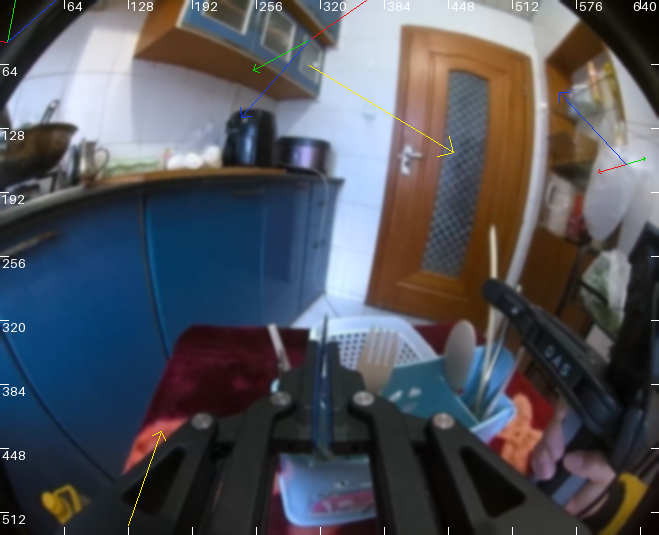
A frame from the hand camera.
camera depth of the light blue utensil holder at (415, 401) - 17.8 cm
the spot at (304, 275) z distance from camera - 135.5 cm
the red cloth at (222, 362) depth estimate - 32.1 cm
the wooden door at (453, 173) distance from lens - 121.3 cm
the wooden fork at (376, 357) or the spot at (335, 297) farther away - The spot at (335, 297)
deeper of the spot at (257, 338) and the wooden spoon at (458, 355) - The spot at (257, 338)
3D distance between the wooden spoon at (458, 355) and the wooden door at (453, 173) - 140.7 cm
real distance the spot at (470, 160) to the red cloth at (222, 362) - 150.0 cm
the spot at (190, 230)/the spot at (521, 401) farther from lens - The spot at (190, 230)
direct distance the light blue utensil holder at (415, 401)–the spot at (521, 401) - 26.7 cm
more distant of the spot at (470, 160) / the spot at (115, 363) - The spot at (470, 160)
